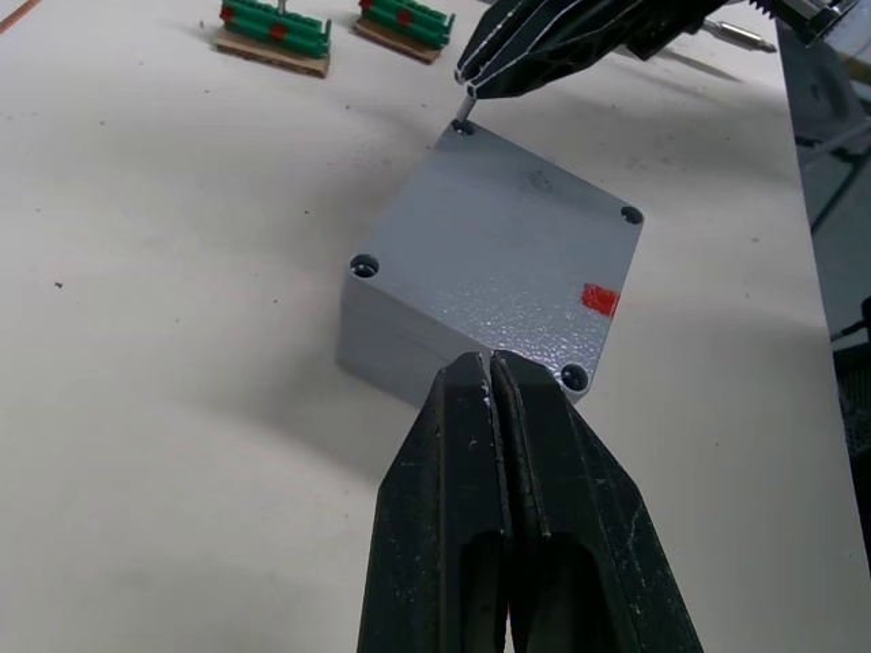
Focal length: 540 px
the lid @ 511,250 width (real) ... 7.0 cm
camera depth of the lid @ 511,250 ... 15.5 cm
